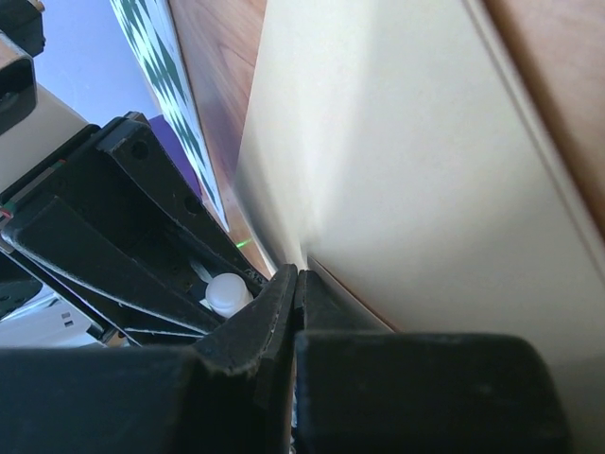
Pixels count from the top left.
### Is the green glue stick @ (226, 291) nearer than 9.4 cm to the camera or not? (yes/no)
No.

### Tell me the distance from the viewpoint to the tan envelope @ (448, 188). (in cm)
6.1 cm.

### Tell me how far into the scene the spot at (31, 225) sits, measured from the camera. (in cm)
14.7 cm.

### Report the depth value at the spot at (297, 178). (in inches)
4.9 in.

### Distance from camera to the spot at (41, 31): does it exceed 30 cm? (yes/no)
No.

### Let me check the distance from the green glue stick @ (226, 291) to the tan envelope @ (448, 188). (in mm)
133 mm.

